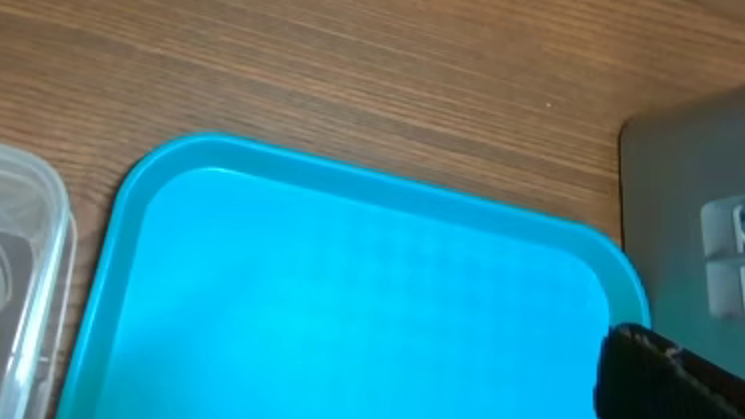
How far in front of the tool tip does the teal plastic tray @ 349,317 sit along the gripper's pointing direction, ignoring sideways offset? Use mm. about 183 mm
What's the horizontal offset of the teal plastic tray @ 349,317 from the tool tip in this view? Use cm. right 3.1 cm
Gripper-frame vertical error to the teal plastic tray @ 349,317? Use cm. down 16.5 cm
